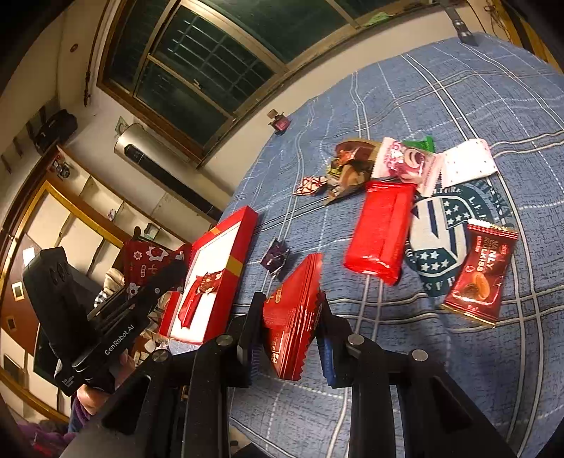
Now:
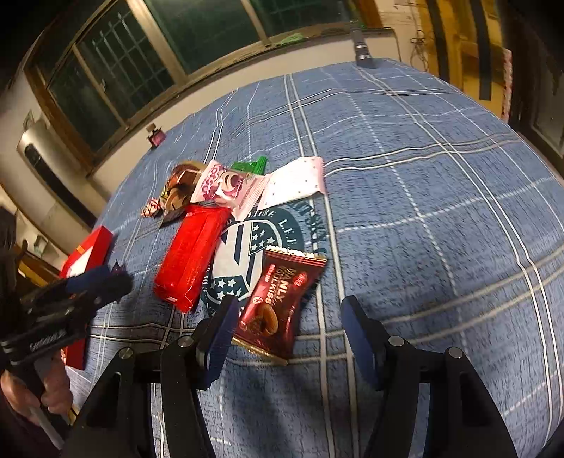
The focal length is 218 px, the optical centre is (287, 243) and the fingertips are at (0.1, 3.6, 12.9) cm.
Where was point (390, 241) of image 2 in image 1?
[552, 219]
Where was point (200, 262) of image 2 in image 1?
[401, 235]
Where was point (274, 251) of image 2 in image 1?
[476, 225]
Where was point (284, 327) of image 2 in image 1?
[495, 292]
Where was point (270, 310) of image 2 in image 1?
[482, 278]
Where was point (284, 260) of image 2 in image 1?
[486, 233]
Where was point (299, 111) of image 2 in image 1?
[444, 92]
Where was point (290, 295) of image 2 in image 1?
[499, 263]
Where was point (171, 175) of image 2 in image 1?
[338, 152]
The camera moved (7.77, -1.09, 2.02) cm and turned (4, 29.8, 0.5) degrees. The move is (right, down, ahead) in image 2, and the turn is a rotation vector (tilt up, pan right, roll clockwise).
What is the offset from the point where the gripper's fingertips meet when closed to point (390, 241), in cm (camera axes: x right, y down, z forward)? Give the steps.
Same point in image 1: (552, 219)
Lens distortion: too large to triangulate
Estimated depth ≈ 14.3 cm
Right of the camera ≈ 7.3 cm
Down from the camera ≈ -0.1 cm
Offset = (right, down, depth) - fingertips = (7.3, -0.1, 14.3) - (0.1, 3.6, 12.9) = (7.2, -3.7, 1.4) cm
Between the fingers? no
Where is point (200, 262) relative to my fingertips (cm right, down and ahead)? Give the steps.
Same point in image 1: (401, 235)
Lens distortion: too large to triangulate
Estimated depth ≈ 18.0 cm
Right of the camera ≈ -7.6 cm
Down from the camera ≈ 1.7 cm
Offset = (right, down, depth) - fingertips = (-7.6, 1.7, 18.0) - (0.1, 3.6, 12.9) = (-7.7, -1.9, 5.1) cm
Between the fingers? no
